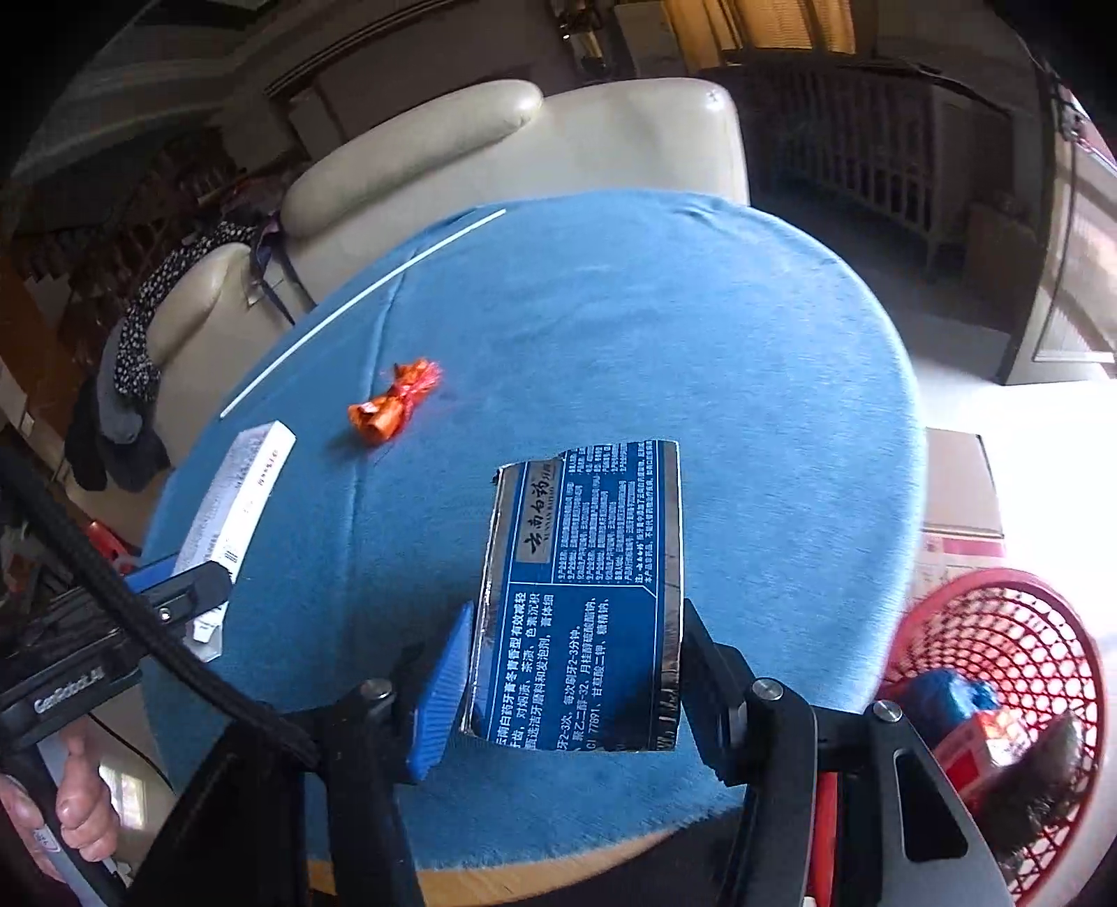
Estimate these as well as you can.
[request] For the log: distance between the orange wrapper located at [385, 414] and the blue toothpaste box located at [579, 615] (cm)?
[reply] 23.3cm
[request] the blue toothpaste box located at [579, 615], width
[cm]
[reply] roughly 5.4cm
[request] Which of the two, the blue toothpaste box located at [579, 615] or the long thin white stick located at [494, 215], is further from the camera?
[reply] That's the long thin white stick.
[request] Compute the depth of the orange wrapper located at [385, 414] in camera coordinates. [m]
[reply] 0.279m from the camera.
